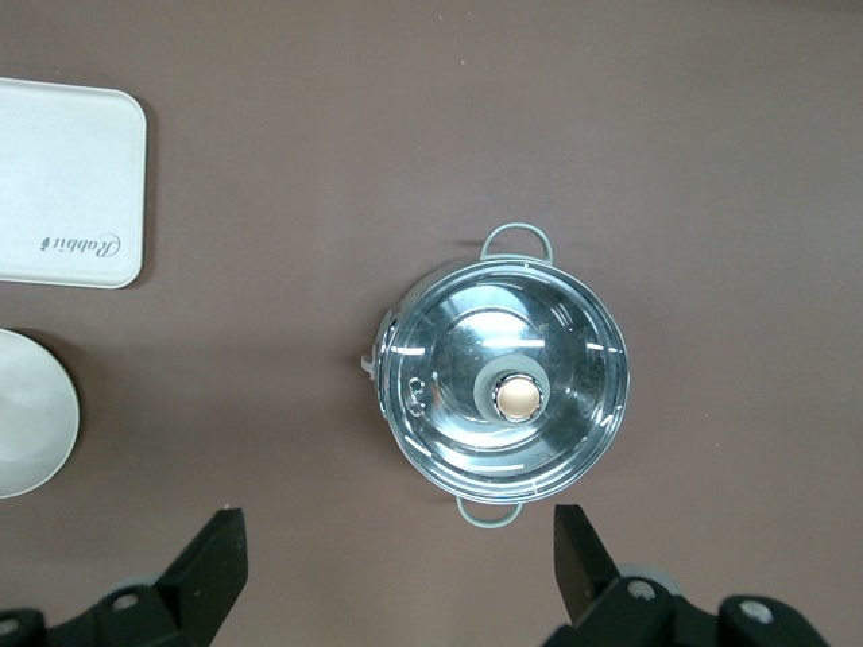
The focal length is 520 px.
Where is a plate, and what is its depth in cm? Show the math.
Position in the image: (41, 417)
Edges: (39, 345), (39, 485)
Size in the image = 485 - 345 = 140 px
Actual size ~ 16.5 cm
Distance from the camera = focal length * actual size / size in the image = 520 * 16.5 / 140 = 61.3 cm
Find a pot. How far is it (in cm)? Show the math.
Position in the image: (495, 364)
Edges: (401, 447), (604, 307)
Size in the image = sqrt((604 - 401)**2 + (447 - 307)**2) = 247 px
Actual size ~ 24.1 cm
Distance from the camera = focal length * actual size / size in the image = 520 * 24.1 / 247 = 50.7 cm
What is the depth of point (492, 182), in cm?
61.6
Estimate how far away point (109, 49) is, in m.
0.578
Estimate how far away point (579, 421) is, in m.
0.559
